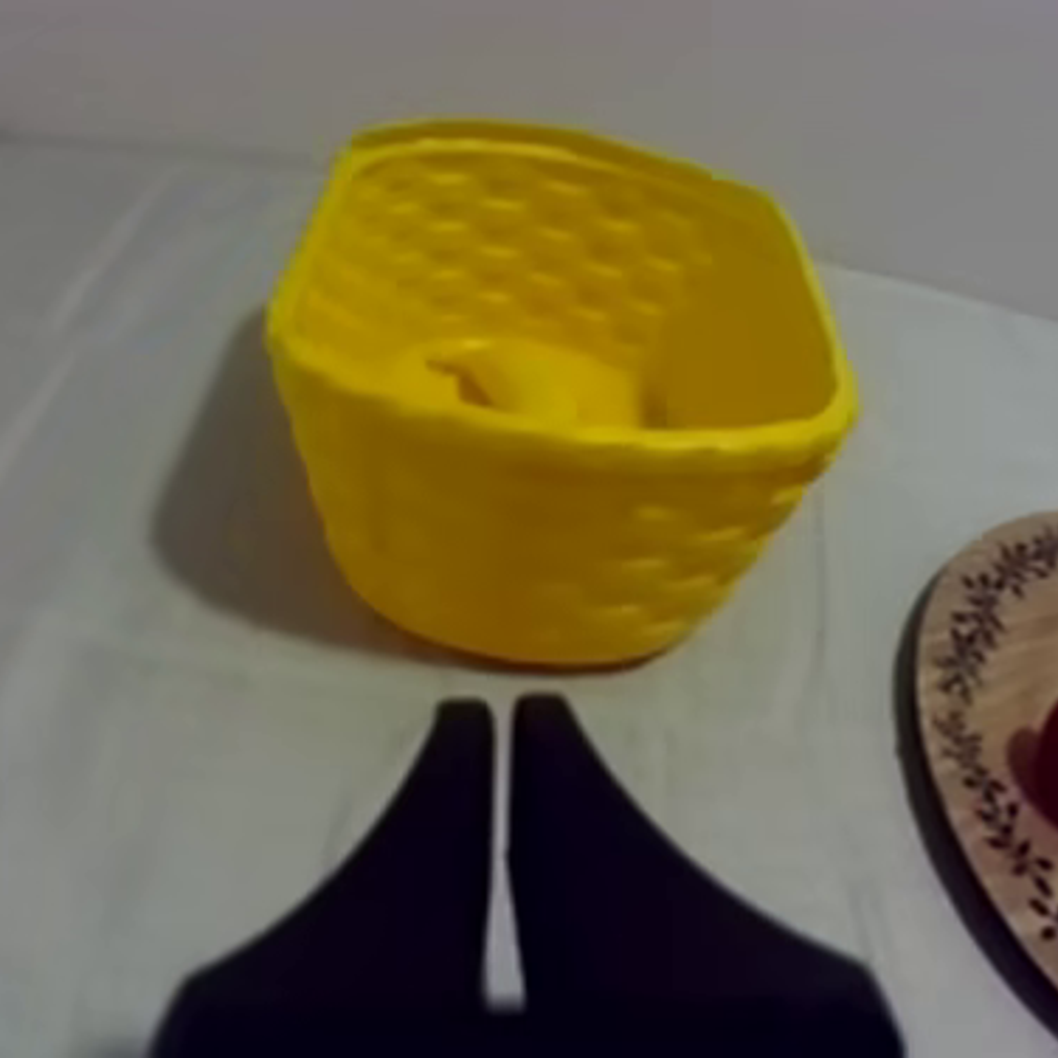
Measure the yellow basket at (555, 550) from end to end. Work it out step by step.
True size ≈ 18.4 cm
Edge pixels: (268, 315), (815, 480)
Size in pixels = √((815 − 268)² + (480 − 315)²) = 571 px
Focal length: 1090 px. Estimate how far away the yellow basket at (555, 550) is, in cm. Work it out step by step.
Depth = focal length × true size / size in pixels = 1090 × 18.4 / 571 = 35.1 cm
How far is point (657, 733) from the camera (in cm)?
38.1
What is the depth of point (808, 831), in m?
0.352
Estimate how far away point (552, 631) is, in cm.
37.5
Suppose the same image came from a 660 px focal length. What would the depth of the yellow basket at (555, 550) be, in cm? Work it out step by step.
Depth = focal length × true size / size in pixels = 660 × 18.4 / 571 = 21.3 cm
